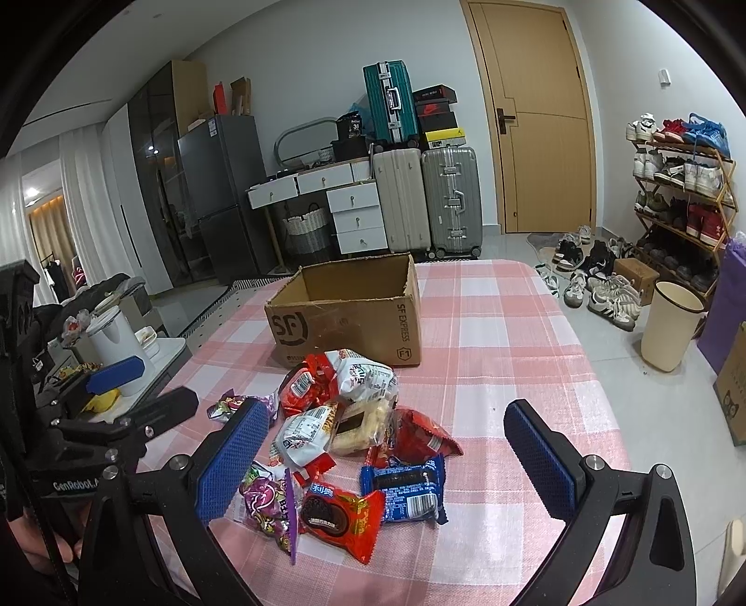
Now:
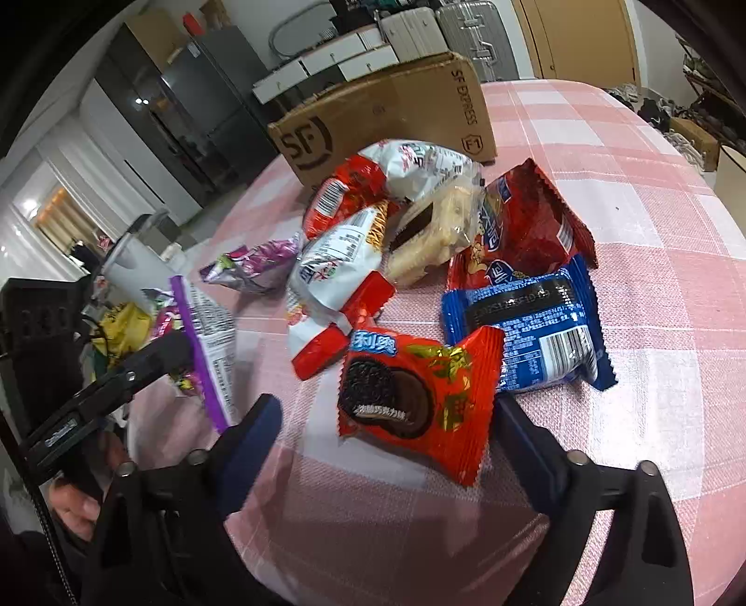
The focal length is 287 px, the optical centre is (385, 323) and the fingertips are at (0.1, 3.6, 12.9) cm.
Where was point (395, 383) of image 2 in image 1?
[331, 510]
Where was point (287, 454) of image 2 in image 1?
[265, 539]
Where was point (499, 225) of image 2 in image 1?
[396, 437]
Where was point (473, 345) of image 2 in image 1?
[370, 497]
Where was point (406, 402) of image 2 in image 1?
[336, 520]
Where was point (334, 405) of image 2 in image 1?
[297, 515]
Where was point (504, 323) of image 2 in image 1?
[390, 488]
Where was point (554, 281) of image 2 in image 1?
[420, 470]
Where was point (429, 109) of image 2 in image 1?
[377, 327]
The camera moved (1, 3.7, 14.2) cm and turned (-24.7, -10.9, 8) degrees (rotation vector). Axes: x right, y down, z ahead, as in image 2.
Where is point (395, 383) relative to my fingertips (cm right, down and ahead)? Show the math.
In image 1: (331, 510)
Lens distortion: too large to triangulate
Depth ≈ 11.8 cm
Right of the camera = (x - centre x) × depth / focal length = (395 - 385) × 11.8 / 287 = 0.4 cm
Down from the camera = (y - centre y) × depth / focal length = (383 - 323) × 11.8 / 287 = 2.5 cm
Offset = (right, down, depth) - fingertips = (0.4, 2.5, 11.8) - (0.1, 3.6, 12.9) = (0.3, -1.1, -1.1) cm
Between the fingers? maybe
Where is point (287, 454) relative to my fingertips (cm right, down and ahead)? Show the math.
In image 1: (265, 539)
Lens distortion: too large to triangulate
Depth ≈ 16.7 cm
Right of the camera ≈ -6.4 cm
Down from the camera ≈ 8.6 cm
Offset = (right, down, depth) - fingertips = (-6.4, 8.6, 16.7) - (0.1, 3.6, 12.9) = (-6.5, 5.0, 3.8) cm
Between the fingers? no
